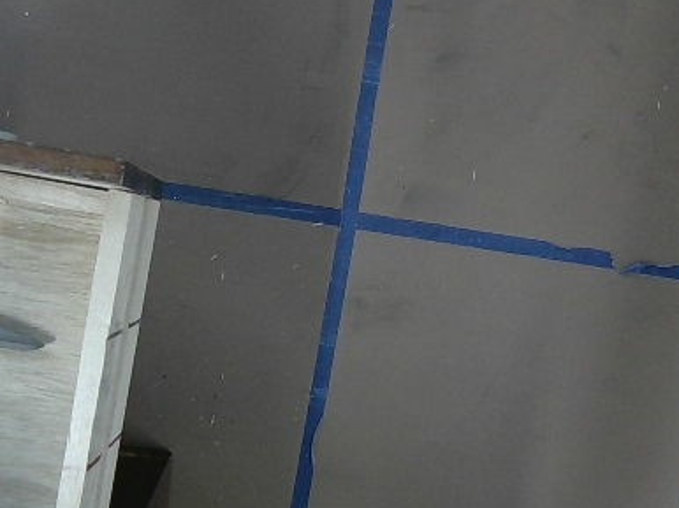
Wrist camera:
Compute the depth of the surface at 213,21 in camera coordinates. Around 17.8 inches.
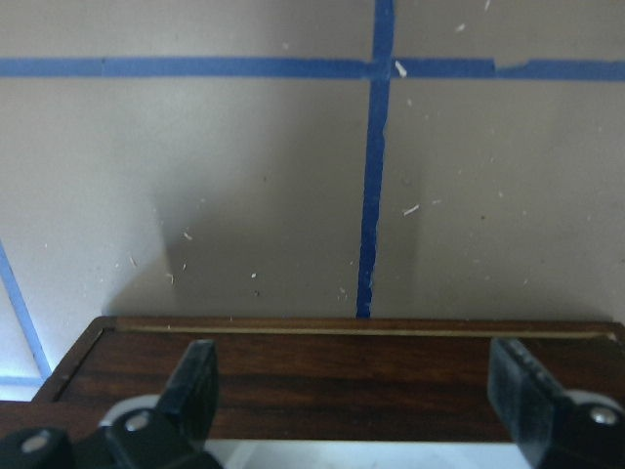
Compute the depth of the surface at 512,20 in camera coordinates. Around 8.3 inches.
